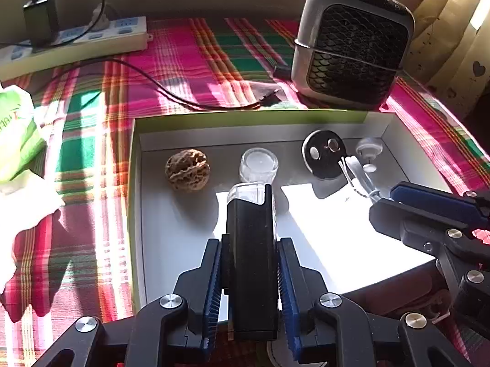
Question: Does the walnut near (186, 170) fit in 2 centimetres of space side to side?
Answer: no

